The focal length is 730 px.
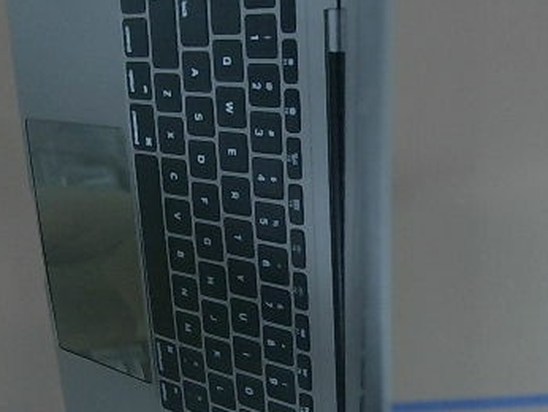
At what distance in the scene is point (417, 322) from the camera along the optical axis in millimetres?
502

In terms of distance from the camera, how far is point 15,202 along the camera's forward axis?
0.50m

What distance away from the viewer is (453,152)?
47.7 centimetres

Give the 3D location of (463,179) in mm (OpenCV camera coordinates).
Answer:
(125, -17, 480)

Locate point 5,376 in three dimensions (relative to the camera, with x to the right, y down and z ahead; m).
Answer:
(-0.188, 0.120, 0.523)

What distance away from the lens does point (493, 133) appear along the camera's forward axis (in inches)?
18.66

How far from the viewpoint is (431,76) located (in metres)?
0.47

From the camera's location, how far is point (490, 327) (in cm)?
50.1

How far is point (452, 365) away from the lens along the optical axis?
1.667 ft

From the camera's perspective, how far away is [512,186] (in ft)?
1.57

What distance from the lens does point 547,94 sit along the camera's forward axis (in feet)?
1.53

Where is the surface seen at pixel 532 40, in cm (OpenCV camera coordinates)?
(16.4, -10.5, 46.1)
